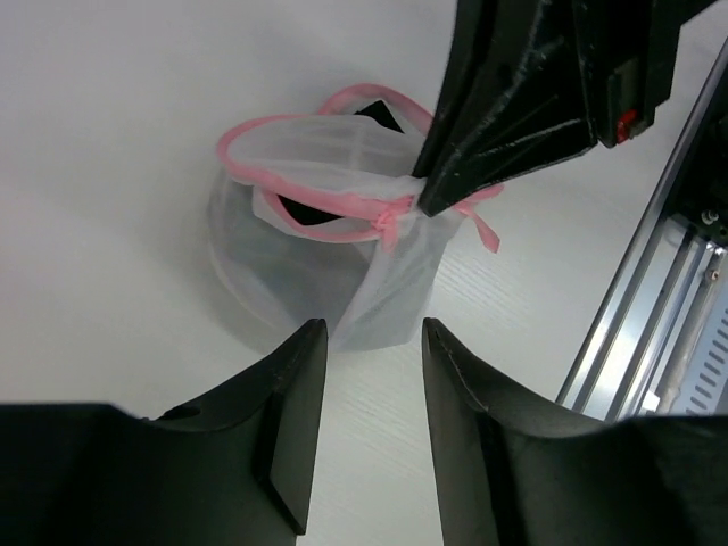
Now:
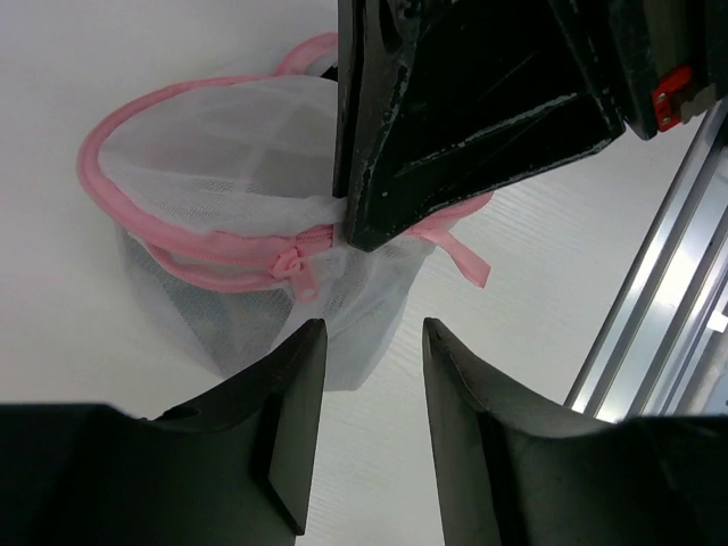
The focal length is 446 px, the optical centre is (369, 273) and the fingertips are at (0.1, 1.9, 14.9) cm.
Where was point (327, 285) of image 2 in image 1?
[398, 242]
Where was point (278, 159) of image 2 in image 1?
[370, 157]
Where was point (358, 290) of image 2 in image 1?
[409, 255]
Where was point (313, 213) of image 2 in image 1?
[404, 186]
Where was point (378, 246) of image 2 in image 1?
[438, 212]
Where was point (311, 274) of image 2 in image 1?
[394, 230]
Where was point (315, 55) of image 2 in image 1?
[349, 99]
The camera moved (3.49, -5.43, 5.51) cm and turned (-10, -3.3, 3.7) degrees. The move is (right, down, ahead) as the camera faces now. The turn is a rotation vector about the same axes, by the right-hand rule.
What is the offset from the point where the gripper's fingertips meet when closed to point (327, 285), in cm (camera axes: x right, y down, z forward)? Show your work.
Same point in image 1: (398, 242)
Lens distortion: small
With the camera's turn undone = (398, 242) rotated by (10, 3.3, -3.7) degrees = (420, 159)
Parallax in y = 159 − 285 = -126 px
Pixels from centre = 159 − 273 = -114 px
Depth = (focal length × move down − pixels from centre × move ahead) / parallax = (446 × (-5.43) − (-114) × 5.51) / (-126) = (-2421.78 − (-628.14)) / (-126) = -1793.64 / (-126) = 14.2 cm
Right of the camera = (x − centre x) × depth / focal length = (327 − 369) × 14.2 / 446 = -1.3 cm
Down from the camera = (y − centre y) × depth / focal length = (285 − 273) × 14.2 / 446 = 0.4 cm
Offset = (right, down, depth) − fingertips = (-1.3, 0.4, 14.2) − (0.1, 1.9, 14.9) = (-1.4, -1.5, -0.7) cm
Between the fingers? maybe
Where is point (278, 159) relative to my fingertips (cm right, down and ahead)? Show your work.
Same point in image 1: (370, 157)
Lens distortion: small
With the camera's turn undone = (370, 157) rotated by (10, 3.3, -3.7) degrees = (386, 68)
Parallax in x = 386 − 278 = 108 px
Pixels from centre = 386 − 369 = 17 px
Depth = (focal length × move right − pixels from centre × move ahead) / parallax = (446 × 3.49 − 17 × 5.51) / 108 = (1556.54 − 93.67) / 108 = 1462.87 / 108 = 13.5 cm
Right of the camera = (x − centre x) × depth / focal length = (278 − 369) × 13.5 / 446 = -2.8 cm
Down from the camera = (y − centre y) × depth / focal length = (159 − 273) × 13.5 / 446 = -3.5 cm
Offset = (right, down, depth) − fingertips = (-2.8, -3.5, 13.5) − (0.1, 1.9, 14.9) = (-2.9, -5.4, -1.4) cm
Between the fingers? no
